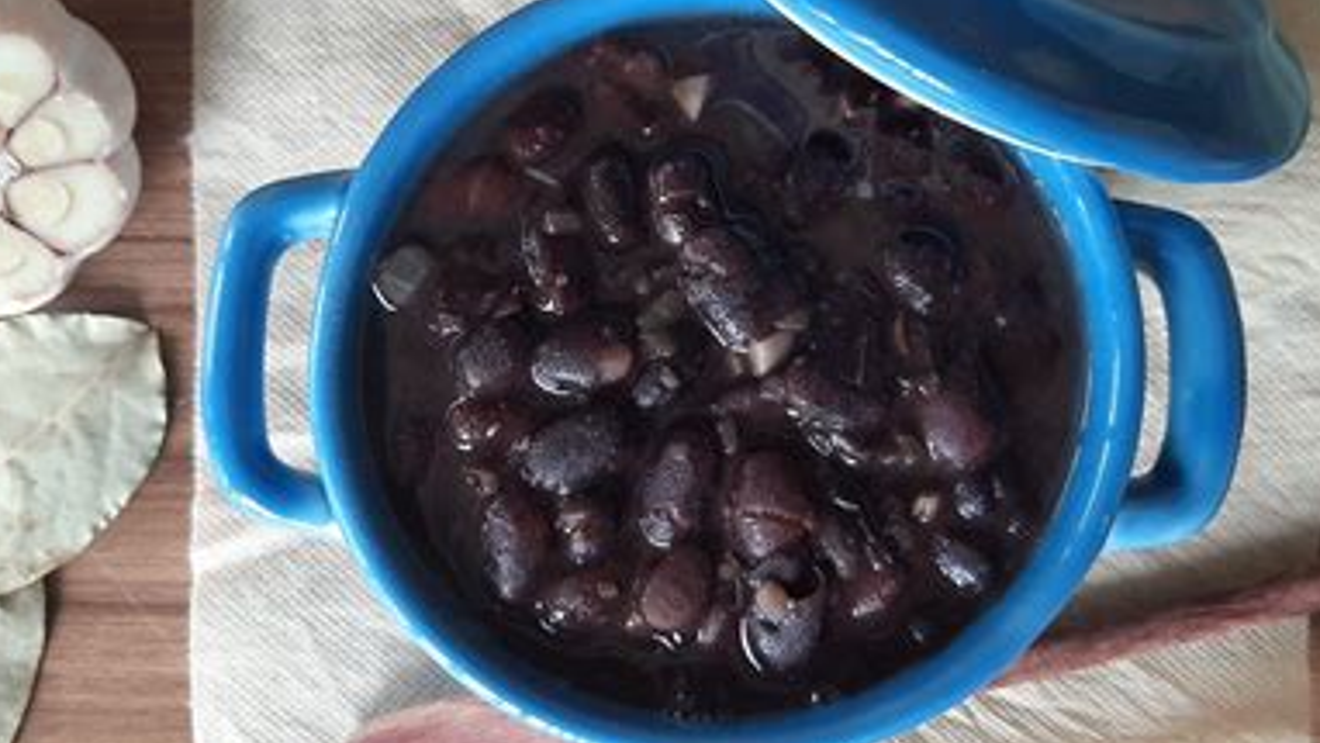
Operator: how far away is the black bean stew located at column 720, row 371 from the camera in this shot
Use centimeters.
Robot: 42.6 cm or so.
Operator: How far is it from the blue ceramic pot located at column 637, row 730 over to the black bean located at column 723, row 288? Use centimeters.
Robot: About 6.1 cm, straight-line.
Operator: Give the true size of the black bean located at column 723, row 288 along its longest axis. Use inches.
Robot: It measures roughly 0.7 in.
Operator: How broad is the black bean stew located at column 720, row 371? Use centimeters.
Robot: The black bean stew located at column 720, row 371: about 9.8 cm.
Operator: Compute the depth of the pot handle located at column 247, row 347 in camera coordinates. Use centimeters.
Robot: It's 43.2 cm away.
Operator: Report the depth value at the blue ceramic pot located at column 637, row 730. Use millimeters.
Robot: Around 421 mm.
